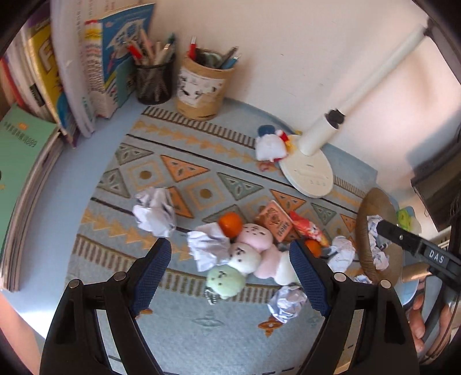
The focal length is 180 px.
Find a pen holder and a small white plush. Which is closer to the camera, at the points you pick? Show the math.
Pen holder: at (202, 86), depth: about 25.4 cm
Small white plush: at (245, 259), depth: about 21.0 cm
Depths: 21.0 < 25.4
Answer: small white plush
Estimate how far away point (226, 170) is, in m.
0.304
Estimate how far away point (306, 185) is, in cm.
33.0
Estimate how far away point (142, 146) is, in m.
0.271
